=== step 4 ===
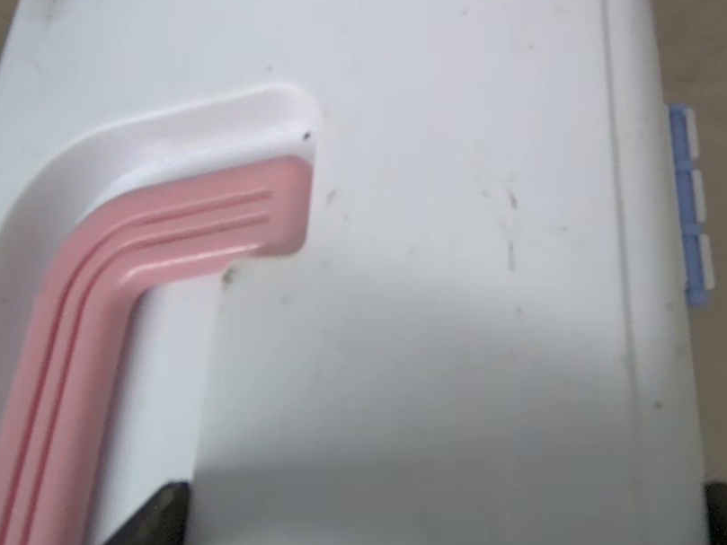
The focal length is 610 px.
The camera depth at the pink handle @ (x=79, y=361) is 4.8 in.
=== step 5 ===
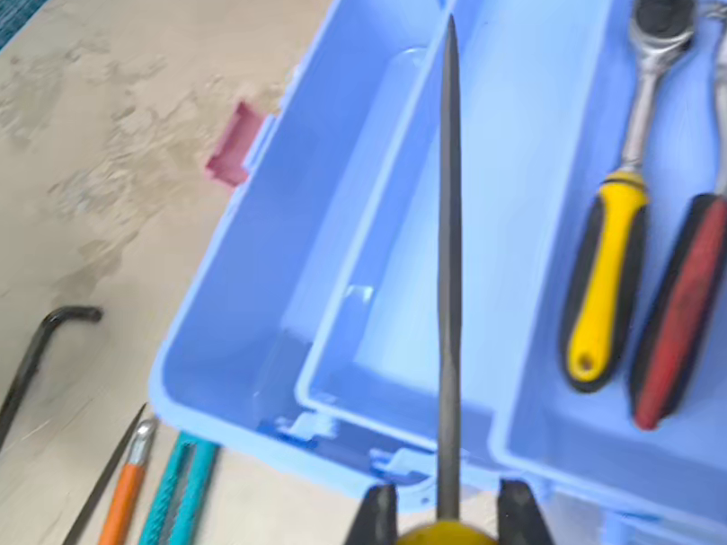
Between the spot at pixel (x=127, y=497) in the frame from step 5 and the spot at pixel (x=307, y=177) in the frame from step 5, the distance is 7.3 in.
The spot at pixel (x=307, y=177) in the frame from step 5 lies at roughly 14.4 in from the camera.
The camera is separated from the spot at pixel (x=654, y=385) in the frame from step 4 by 3.4 in.
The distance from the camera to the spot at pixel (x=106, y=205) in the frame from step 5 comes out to 19.2 in.
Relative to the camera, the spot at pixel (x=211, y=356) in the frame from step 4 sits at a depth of 4.2 in.
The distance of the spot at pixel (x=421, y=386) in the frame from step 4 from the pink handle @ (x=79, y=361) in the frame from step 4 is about 2.6 in.
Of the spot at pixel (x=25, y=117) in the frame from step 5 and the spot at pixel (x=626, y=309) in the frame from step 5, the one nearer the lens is the spot at pixel (x=626, y=309) in the frame from step 5.
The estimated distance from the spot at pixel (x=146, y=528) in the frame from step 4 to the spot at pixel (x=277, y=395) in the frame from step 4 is 0.9 in.
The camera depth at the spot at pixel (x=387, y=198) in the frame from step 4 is 4.1 in.
